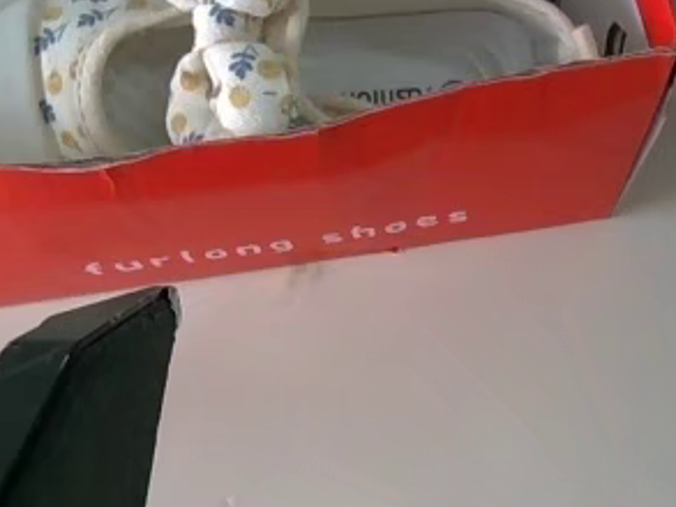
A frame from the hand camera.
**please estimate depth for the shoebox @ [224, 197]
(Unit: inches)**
8.1 in.

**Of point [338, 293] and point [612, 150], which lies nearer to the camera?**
Point [612, 150].

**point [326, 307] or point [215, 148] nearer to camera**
Point [215, 148].

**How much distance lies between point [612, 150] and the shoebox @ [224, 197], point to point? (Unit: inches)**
3.6 in.

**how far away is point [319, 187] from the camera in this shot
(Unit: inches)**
8.2 in.

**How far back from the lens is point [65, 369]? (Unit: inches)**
3.0 in.

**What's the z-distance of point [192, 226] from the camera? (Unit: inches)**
8.5 in.

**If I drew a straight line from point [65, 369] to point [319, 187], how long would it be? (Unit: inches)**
5.3 in.

